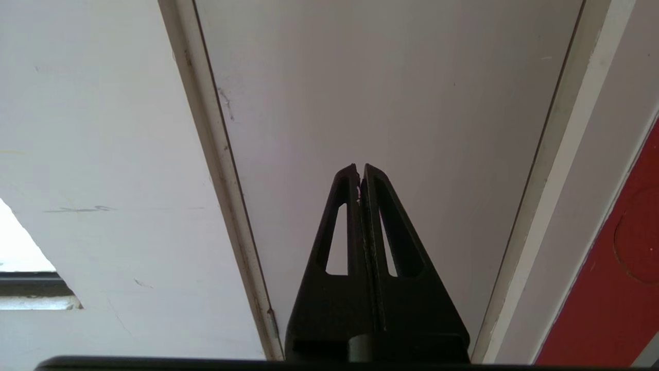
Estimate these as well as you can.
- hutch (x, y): Not found
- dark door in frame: No
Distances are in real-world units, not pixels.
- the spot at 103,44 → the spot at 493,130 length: 0.589m
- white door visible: Yes
